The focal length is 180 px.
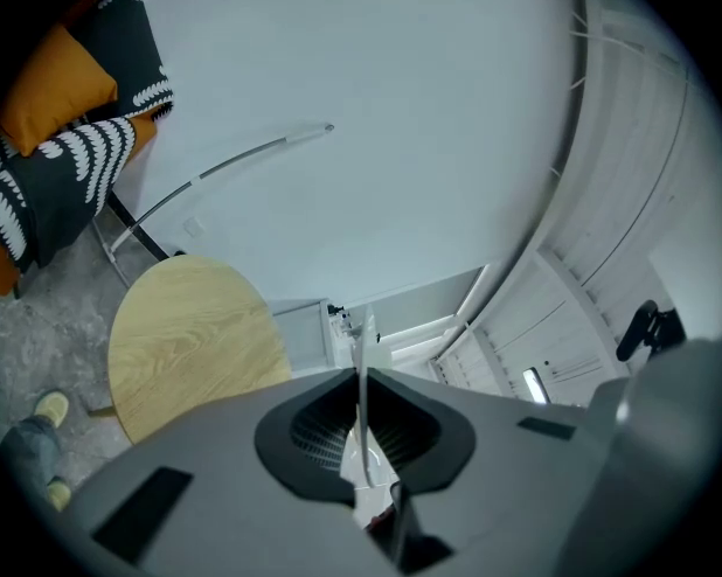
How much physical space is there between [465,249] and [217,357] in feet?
4.979

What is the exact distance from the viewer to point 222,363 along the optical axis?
333 mm

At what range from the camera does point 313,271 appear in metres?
1.035

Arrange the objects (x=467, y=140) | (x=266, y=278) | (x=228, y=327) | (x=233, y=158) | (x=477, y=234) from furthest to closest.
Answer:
1. (x=477, y=234)
2. (x=266, y=278)
3. (x=467, y=140)
4. (x=233, y=158)
5. (x=228, y=327)

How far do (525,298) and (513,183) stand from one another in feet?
4.722

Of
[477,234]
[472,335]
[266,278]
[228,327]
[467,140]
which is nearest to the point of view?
[228,327]

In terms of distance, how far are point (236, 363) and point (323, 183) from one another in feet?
2.306

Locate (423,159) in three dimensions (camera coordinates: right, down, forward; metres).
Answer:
(0.276, -0.577, 0.649)

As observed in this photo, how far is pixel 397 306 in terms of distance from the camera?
1.965 m

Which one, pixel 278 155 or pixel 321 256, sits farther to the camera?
pixel 321 256

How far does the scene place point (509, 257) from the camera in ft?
4.923

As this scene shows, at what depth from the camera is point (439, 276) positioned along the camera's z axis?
1421 mm

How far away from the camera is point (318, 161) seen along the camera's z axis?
0.580 metres

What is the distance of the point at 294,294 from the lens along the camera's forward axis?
1154 millimetres

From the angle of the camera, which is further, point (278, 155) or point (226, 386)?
point (278, 155)

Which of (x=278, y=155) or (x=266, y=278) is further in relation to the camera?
(x=266, y=278)

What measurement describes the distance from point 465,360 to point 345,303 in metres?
3.400

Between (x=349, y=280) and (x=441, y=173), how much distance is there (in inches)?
32.83

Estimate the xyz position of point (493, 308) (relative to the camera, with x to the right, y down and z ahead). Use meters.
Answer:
(1.773, 0.284, 2.009)

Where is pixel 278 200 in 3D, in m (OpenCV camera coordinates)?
(-0.350, -0.371, 0.658)

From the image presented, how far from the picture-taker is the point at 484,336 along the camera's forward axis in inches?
100.08

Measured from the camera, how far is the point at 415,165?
0.666m

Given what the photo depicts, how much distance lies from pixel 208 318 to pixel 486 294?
8.959 ft
